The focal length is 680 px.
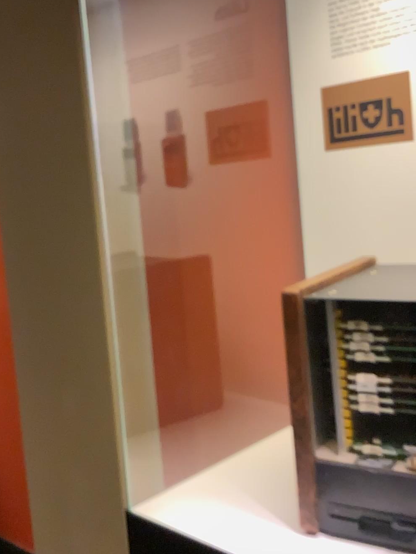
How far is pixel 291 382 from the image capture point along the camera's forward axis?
1049mm

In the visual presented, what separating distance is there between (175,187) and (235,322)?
845 millimetres

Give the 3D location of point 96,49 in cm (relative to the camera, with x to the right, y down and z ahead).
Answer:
(-32, -67, 193)

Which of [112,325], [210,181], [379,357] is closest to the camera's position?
[379,357]

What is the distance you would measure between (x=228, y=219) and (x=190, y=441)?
2.18 feet

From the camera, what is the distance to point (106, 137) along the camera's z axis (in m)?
1.92

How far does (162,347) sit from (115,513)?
0.50 metres

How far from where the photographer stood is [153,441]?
2.10 metres

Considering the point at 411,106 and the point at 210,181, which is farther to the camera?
the point at 210,181

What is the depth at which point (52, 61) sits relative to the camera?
1920 millimetres

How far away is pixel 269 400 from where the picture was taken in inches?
68.0

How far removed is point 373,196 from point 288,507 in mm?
632

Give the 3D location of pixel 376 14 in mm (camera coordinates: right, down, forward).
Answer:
(338, -525, 1338)

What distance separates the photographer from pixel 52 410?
2.20 m

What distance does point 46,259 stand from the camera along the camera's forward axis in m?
2.10

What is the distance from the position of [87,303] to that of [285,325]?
106cm

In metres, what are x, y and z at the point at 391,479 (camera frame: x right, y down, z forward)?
(0.26, 0.29, 1.00)

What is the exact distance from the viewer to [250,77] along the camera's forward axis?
1602 mm

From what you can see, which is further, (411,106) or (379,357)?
(411,106)

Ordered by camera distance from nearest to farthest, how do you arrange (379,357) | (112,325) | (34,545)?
(379,357), (112,325), (34,545)

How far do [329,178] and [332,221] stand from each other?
0.10 metres

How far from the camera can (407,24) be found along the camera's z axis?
4.25 feet
